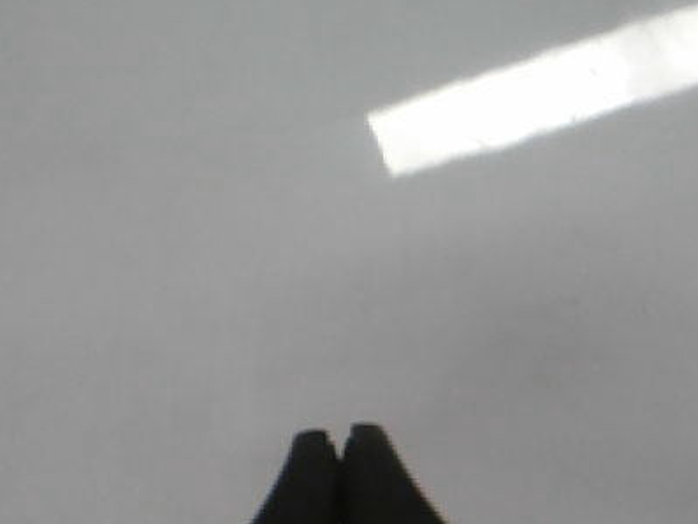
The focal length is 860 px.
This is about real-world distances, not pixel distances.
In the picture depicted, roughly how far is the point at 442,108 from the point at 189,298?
0.110 metres

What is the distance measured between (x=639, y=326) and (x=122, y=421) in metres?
0.176

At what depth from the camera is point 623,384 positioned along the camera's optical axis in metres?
0.259

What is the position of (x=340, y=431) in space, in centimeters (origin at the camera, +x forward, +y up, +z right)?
(28.0, -5.5, -0.3)

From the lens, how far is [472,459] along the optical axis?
0.267 meters

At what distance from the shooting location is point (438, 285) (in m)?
0.280

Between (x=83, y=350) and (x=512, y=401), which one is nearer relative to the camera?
(x=512, y=401)

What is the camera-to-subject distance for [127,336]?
0.308 meters

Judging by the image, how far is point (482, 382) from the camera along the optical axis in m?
0.270

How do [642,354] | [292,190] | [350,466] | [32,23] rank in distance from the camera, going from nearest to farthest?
[350,466] → [642,354] → [292,190] → [32,23]

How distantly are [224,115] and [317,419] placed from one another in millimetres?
115

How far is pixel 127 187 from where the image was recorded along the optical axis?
0.320m

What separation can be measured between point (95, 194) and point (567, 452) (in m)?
0.192

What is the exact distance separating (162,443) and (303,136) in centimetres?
11.8

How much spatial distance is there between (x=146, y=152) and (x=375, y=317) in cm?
11.0

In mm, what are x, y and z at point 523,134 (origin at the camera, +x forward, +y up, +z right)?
(281, 42, 57)

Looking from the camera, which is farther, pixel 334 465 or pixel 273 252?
pixel 273 252

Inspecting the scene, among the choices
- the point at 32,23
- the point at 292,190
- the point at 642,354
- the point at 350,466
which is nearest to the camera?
the point at 350,466

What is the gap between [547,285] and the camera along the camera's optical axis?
0.270 metres

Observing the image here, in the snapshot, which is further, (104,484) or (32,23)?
(32,23)

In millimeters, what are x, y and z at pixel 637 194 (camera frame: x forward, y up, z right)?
(268, 21, 89)

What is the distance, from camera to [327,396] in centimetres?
28.3

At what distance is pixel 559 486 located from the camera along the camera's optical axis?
0.259 meters
